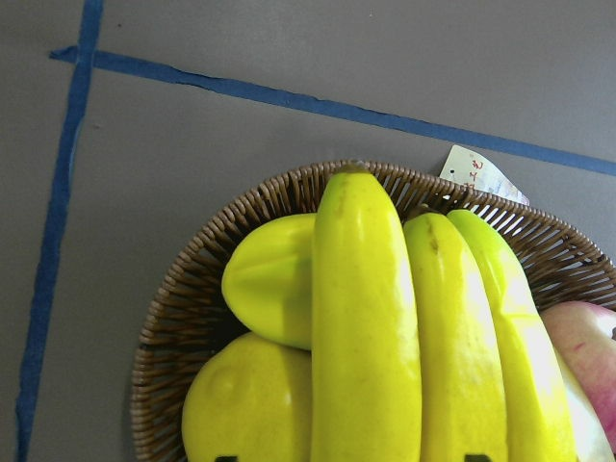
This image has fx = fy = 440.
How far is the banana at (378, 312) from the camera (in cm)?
16.4
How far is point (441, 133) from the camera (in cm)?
30.0
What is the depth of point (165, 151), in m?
0.253
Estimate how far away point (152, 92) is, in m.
0.252
